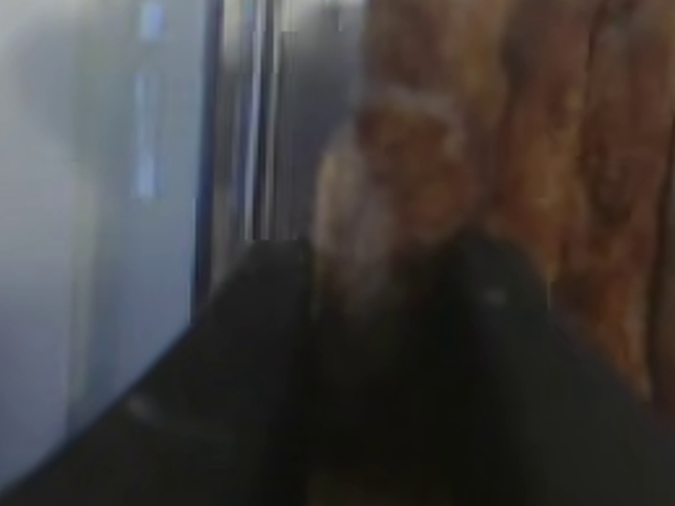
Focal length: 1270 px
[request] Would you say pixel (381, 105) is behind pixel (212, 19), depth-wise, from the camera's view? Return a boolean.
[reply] false
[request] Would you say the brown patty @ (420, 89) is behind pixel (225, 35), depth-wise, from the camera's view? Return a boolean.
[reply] false
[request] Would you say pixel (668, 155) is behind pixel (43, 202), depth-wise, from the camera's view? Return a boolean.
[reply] false
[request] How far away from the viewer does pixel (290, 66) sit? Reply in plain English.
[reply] From where the picture was taken, pixel (290, 66) is about 21.1cm away.
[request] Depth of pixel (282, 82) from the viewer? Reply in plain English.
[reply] Along the camera's viewing axis, pixel (282, 82) is 20.9cm out.
